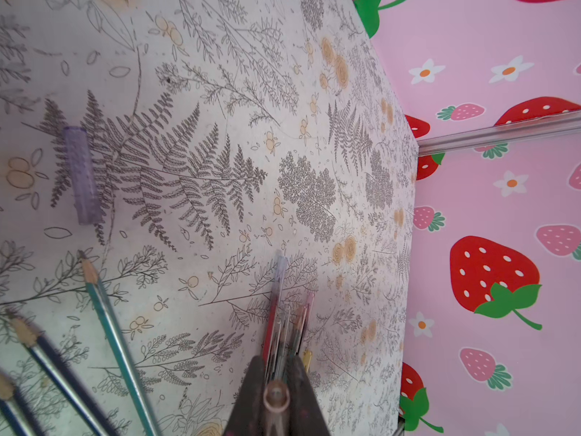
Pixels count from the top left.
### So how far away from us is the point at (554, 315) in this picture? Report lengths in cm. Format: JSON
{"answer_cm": 52.6}

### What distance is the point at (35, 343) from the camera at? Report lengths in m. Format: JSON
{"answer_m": 0.105}

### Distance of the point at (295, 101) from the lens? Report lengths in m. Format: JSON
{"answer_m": 0.265}

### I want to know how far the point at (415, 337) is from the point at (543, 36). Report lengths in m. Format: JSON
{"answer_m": 0.621}

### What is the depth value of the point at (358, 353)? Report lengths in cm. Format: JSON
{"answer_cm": 40.1}

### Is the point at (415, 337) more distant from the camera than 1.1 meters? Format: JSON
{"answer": false}

